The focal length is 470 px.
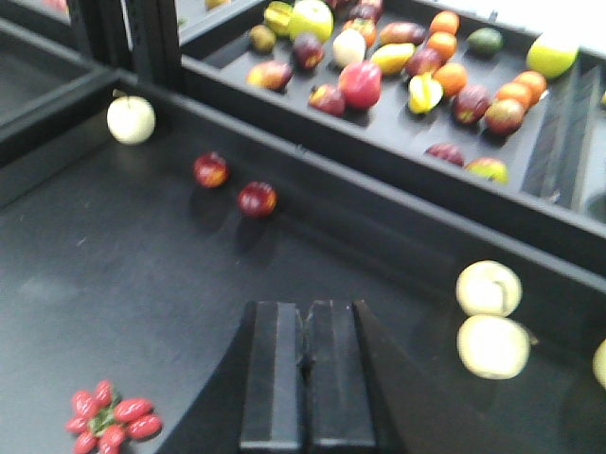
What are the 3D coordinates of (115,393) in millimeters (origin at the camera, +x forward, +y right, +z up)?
(561, -220, -216)

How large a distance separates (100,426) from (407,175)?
612 mm

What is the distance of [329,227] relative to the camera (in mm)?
793

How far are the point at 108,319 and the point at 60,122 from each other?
41.2cm

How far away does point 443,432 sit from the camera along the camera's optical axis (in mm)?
69

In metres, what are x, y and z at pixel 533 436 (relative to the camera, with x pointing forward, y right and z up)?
(0.579, 0.287, -0.277)

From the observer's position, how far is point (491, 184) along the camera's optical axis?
0.796 metres

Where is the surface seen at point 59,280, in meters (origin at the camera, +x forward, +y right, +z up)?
(0.668, -0.343, -0.096)

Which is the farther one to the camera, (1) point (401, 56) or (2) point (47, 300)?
(1) point (401, 56)

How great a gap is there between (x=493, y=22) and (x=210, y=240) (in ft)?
3.406

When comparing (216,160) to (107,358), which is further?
(216,160)

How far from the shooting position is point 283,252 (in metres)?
0.747

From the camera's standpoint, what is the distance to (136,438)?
52.0 cm

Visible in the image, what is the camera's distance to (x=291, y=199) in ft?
2.730

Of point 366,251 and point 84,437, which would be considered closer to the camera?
point 84,437

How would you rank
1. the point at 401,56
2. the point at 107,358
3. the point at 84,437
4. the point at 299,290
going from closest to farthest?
1. the point at 84,437
2. the point at 107,358
3. the point at 299,290
4. the point at 401,56

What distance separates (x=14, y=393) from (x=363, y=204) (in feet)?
1.820

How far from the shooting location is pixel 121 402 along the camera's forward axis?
0.526 m

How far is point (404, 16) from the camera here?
1407 millimetres

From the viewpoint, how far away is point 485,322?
609 millimetres

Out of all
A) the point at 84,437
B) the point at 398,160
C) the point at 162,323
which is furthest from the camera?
the point at 398,160

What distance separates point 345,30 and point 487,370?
0.906 m

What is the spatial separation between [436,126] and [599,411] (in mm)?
629
